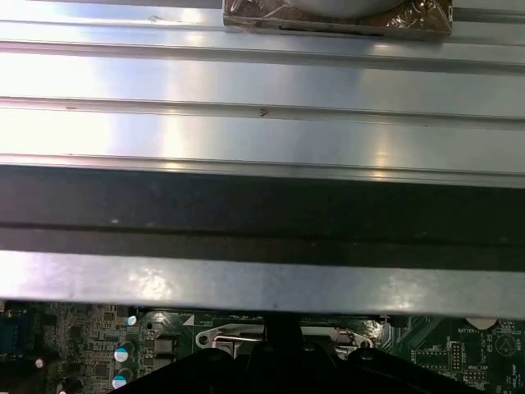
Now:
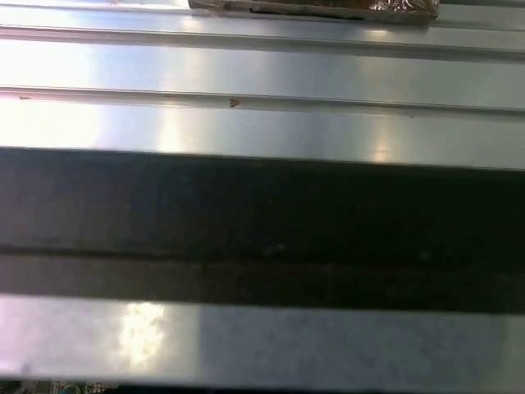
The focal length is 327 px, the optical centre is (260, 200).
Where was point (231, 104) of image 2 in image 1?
[261, 113]
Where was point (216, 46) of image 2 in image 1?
[245, 60]
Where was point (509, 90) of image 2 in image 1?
[518, 102]
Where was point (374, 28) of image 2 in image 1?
[393, 43]
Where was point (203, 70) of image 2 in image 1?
[234, 82]
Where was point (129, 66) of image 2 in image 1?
[165, 78]
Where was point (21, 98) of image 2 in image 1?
[67, 108]
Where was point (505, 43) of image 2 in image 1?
[516, 58]
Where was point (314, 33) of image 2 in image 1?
[336, 48]
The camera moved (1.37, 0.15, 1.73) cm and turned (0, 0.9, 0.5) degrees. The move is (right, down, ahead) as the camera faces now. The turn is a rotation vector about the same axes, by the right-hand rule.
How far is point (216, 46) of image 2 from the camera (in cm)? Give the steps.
Same point in image 1: (245, 60)
Lens distortion: small
Corrected for the turn = (245, 60) rotated by (0, -0.9, -0.5) degrees = (239, 60)
Parallax in x = 239 − 216 = 23 px
Pixels from centre = 239 − 260 = -21 px
Depth = (focal length × move right − pixels from centre × move ahead) ÷ parallax = (327 × 1.37 − (-21) × 1.73) ÷ 23 = (447.99 − (-36.33)) ÷ 23 = 484.32 ÷ 23 = 21.1 cm
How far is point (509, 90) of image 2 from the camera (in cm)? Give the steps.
Same point in image 1: (518, 102)
Lens distortion: small
Corrected for the turn = (518, 102) rotated by (0, -0.9, -0.5) degrees = (509, 101)
Parallax in y = 101 − 90 = 11 px
Pixels from centre = 101 − 200 = -99 px
Depth = (focal length × move down − pixels from centre × move ahead) ÷ parallax = (327 × 0.15 − (-99) × 1.73) ÷ 11 = (49.05 − (-171.27)) ÷ 11 = 220.32 ÷ 11 = 20.0 cm
